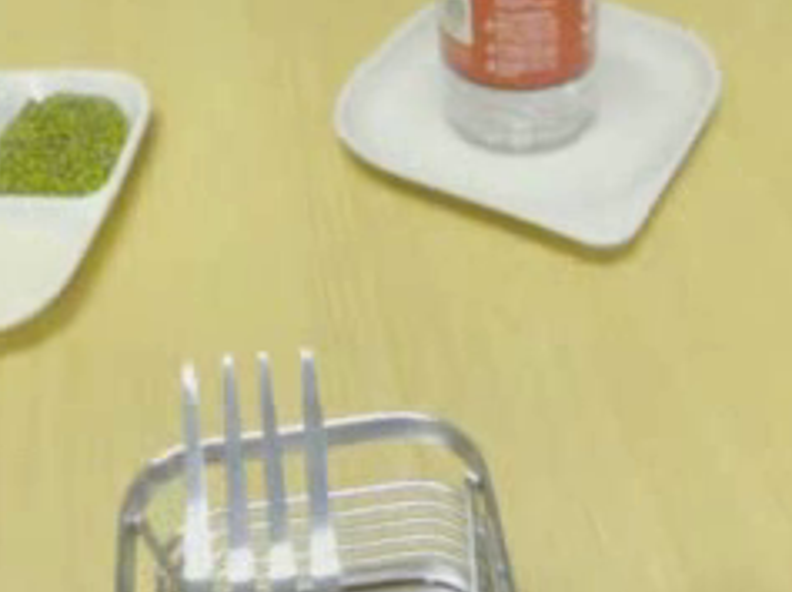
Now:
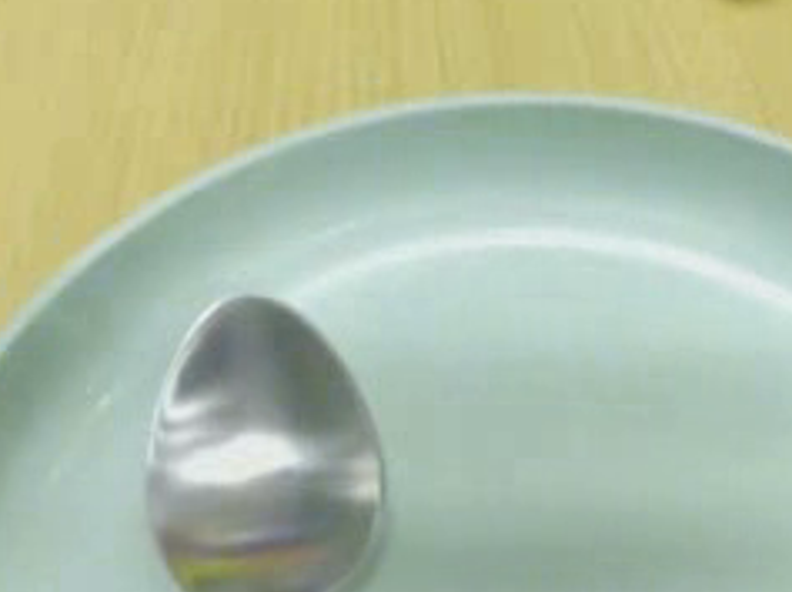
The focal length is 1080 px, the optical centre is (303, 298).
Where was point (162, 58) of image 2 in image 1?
out of view
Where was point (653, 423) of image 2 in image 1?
out of view
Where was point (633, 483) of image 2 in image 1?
out of view
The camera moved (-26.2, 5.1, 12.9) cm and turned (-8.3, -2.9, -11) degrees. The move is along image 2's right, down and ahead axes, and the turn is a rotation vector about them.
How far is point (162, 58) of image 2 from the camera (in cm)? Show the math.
Match in image 1: out of view, so can't triangulate
Estimated depth ≈ 24.9 cm
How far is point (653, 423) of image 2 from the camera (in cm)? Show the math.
Match in image 1: out of view, so can't triangulate
Estimated depth ≈ 17.5 cm
